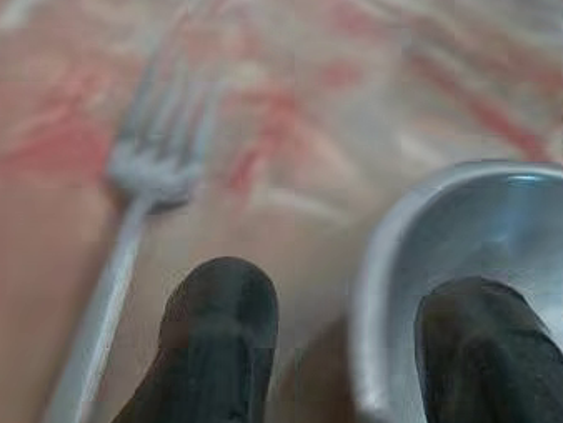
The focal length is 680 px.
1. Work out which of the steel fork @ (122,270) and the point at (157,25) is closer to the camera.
the steel fork @ (122,270)
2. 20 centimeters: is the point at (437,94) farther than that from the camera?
yes
